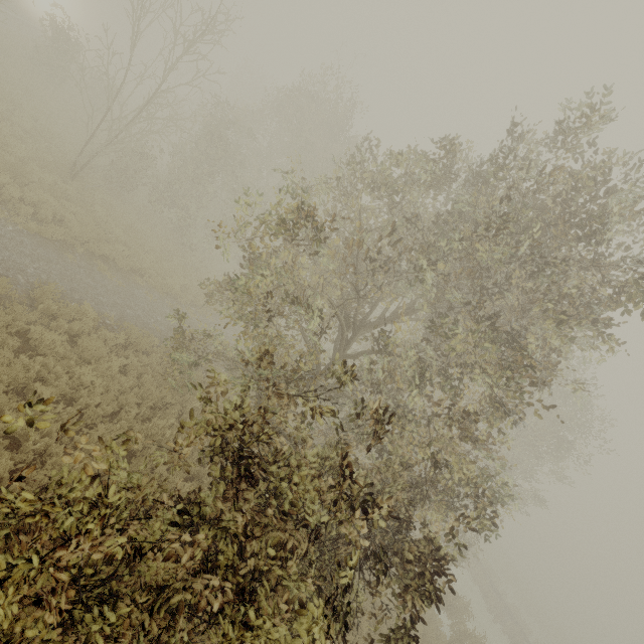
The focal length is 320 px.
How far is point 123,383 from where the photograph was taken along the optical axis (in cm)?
933

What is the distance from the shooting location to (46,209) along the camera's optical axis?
1128 cm

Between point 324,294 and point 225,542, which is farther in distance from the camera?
point 324,294

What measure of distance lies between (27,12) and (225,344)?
33798mm

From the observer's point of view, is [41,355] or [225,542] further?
[41,355]

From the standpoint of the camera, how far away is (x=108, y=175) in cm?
1727

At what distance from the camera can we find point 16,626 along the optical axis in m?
2.48

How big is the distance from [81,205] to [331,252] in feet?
39.5

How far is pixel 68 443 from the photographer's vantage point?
23.4 feet

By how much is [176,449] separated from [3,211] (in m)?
11.2

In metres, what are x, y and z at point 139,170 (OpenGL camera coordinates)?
(-9.26, 7.68, -16.33)

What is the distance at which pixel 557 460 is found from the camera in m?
16.9

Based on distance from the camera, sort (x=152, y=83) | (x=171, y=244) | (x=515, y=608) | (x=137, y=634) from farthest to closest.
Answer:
1. (x=152, y=83)
2. (x=515, y=608)
3. (x=171, y=244)
4. (x=137, y=634)

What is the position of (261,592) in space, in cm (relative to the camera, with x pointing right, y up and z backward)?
(-65, -290, -345)

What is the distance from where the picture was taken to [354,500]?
378 centimetres

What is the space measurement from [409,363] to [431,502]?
12.4 ft

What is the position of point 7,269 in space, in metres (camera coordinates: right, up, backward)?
(-8.49, 1.43, -8.70)

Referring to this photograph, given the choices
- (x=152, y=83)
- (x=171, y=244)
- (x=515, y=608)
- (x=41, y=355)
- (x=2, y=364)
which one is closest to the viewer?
(x=2, y=364)

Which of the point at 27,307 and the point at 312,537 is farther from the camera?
the point at 27,307

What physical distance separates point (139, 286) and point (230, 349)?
20.4 ft

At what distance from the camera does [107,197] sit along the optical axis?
50.2 ft

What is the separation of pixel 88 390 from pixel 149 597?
7197 mm
